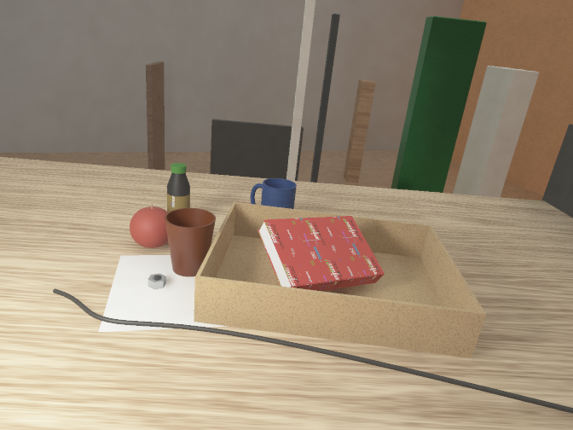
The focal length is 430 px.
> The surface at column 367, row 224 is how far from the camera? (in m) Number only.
0.863
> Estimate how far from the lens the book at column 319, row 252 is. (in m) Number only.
0.691
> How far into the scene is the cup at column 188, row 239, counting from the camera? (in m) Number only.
0.691
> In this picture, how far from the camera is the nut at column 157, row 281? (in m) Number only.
0.683
